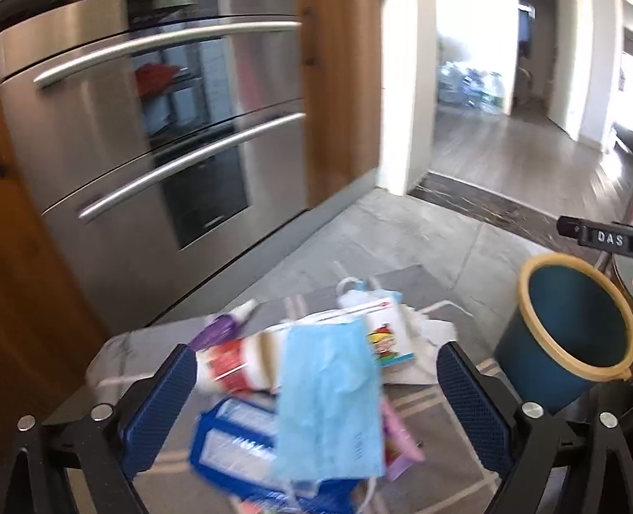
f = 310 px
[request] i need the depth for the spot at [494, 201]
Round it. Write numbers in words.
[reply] one hundred ten centimetres
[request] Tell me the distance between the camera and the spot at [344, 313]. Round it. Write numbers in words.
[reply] thirty-four centimetres
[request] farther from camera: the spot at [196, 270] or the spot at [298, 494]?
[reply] the spot at [196, 270]
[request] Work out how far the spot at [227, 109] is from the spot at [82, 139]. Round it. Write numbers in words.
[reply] twenty-eight centimetres
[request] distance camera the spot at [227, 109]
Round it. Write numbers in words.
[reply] fifty-one centimetres
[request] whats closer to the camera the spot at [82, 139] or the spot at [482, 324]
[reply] the spot at [82, 139]
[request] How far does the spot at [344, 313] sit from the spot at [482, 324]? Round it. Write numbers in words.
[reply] forty-nine centimetres
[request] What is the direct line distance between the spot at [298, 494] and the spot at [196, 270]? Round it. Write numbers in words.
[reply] fifty-one centimetres
